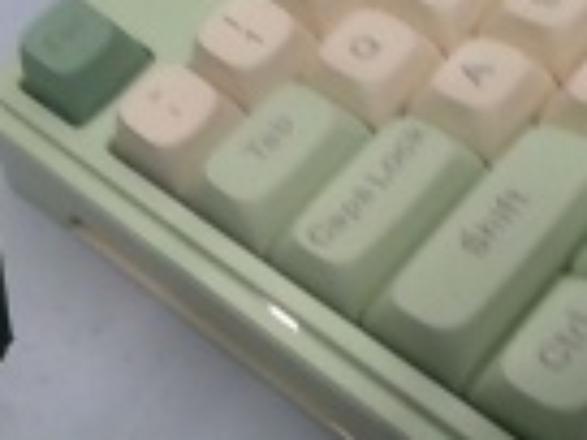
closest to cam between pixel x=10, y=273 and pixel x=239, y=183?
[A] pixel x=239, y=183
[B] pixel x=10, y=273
[A] pixel x=239, y=183
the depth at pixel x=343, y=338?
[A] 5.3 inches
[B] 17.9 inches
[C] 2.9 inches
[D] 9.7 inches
[A] 5.3 inches
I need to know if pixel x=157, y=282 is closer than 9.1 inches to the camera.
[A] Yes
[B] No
[A] Yes
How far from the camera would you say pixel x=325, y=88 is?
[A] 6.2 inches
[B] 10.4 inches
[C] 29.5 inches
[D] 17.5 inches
[A] 6.2 inches
